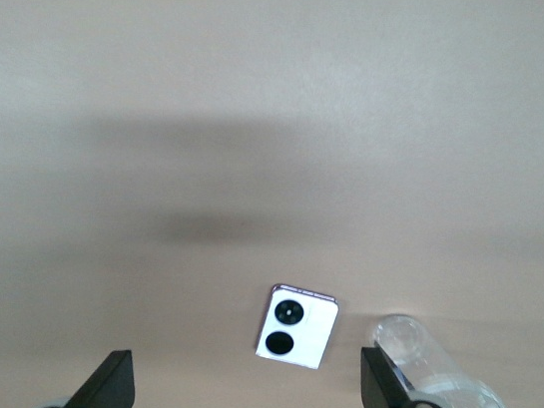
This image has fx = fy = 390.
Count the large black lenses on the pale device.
There are two large black lenses on the pale device.

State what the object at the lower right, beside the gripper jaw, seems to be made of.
It seems to be made of clear glass or plastic.

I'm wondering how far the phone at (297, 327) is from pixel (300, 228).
113 millimeters

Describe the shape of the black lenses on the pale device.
The black lenses are round.

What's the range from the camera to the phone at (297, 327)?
427 millimeters

